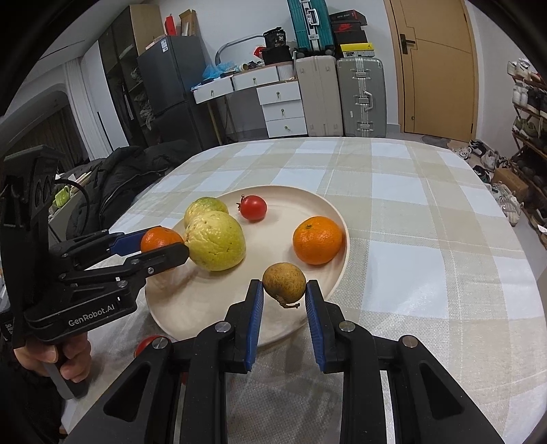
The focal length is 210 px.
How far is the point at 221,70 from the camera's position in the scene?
155.6 centimetres

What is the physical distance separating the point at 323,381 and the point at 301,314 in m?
0.05

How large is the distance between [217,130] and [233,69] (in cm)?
74.7

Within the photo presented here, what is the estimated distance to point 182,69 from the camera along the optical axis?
140.8cm

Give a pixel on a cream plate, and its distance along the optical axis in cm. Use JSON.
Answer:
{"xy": [191, 304], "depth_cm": 17.7}

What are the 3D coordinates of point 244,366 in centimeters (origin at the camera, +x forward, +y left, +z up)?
(6.4, 1.4, -4.7)

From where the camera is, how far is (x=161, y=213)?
336 mm

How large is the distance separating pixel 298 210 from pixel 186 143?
99.3 cm

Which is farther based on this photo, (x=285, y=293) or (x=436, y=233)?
(x=436, y=233)

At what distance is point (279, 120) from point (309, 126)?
11.20 inches

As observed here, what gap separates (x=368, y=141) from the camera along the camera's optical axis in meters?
0.40

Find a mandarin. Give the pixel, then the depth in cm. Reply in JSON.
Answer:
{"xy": [317, 240], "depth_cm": 16.7}

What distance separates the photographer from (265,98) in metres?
1.57

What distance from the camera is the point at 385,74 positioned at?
4.538ft

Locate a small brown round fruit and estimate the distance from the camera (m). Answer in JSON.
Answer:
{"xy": [284, 282], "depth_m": 0.118}

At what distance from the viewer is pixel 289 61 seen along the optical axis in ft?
4.20

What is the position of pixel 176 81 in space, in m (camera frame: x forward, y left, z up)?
(1.459, 1.059, 1.547)

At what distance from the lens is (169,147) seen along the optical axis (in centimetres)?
83.9

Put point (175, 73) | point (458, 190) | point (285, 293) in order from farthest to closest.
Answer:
point (175, 73) > point (458, 190) > point (285, 293)

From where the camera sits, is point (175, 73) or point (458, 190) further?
point (175, 73)

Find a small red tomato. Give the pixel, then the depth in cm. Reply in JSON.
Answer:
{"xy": [253, 207], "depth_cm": 23.5}
